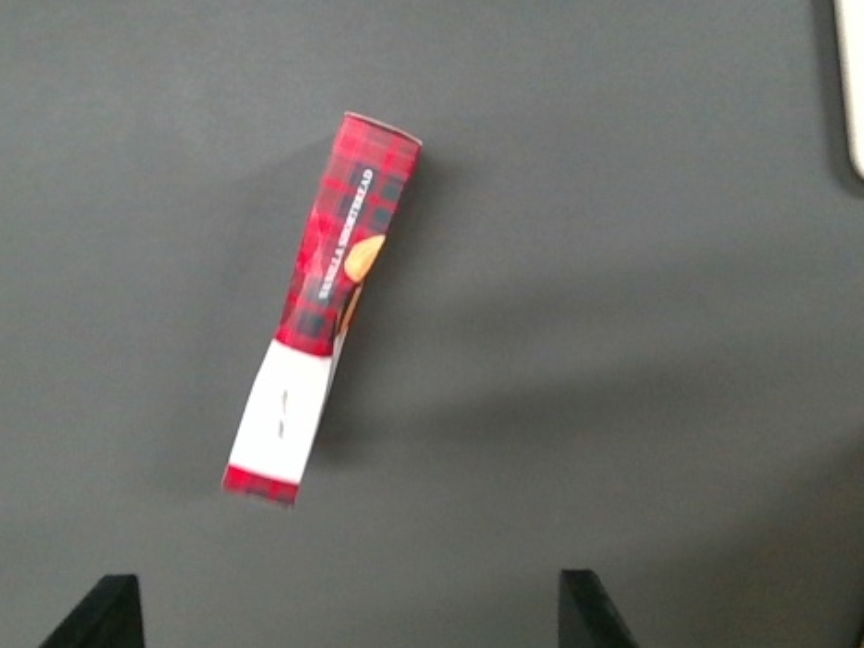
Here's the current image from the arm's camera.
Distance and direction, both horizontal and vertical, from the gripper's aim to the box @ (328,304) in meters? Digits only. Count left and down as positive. +0.021, -0.041
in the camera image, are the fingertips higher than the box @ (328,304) no
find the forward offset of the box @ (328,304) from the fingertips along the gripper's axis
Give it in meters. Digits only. 0.209
